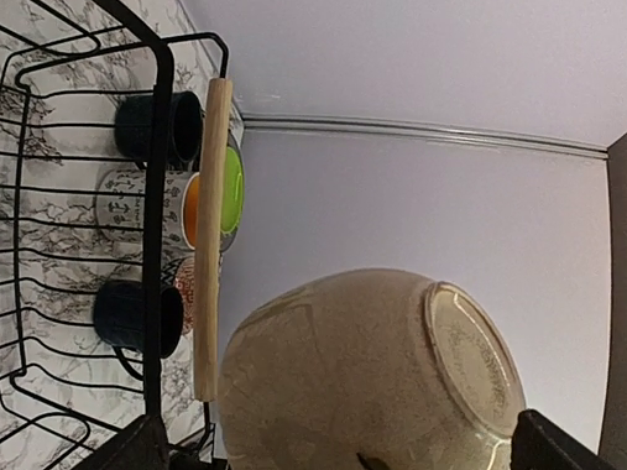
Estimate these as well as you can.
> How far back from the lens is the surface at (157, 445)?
0.092 m
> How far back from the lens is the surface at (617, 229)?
2.082 m
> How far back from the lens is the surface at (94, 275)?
0.445 m
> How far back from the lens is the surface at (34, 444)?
0.321 m
